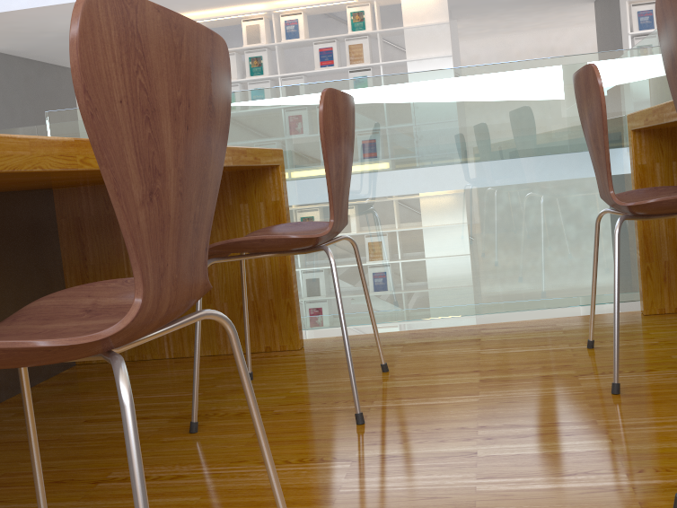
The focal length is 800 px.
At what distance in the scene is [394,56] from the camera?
10312 millimetres

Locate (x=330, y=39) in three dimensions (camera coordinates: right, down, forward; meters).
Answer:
(-0.08, -2.25, 8.29)

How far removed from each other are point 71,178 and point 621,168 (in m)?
1.61

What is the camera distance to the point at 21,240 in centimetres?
231

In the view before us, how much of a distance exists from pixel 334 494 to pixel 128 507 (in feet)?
1.13

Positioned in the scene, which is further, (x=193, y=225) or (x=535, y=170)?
(x=535, y=170)

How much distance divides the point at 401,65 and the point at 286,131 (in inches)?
243

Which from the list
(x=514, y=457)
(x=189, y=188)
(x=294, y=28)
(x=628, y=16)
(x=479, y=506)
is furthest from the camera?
(x=294, y=28)

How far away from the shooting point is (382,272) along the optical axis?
8.17 ft

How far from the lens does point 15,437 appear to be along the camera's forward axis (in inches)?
71.9

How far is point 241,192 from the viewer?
2383 millimetres

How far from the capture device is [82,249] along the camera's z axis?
98.4 inches

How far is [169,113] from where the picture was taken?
79cm

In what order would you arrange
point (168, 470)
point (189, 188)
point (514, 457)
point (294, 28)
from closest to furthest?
point (189, 188), point (514, 457), point (168, 470), point (294, 28)

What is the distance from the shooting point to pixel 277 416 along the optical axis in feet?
5.79

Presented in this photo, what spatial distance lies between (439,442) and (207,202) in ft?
2.51

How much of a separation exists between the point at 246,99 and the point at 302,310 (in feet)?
2.24

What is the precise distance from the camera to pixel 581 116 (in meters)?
1.81

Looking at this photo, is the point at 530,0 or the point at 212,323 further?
the point at 530,0

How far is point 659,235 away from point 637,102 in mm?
406

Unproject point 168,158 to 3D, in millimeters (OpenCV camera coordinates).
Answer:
(-168, -95, 794)

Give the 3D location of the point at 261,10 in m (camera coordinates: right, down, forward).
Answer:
(-0.79, -2.51, 8.19)

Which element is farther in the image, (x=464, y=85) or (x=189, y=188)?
(x=464, y=85)
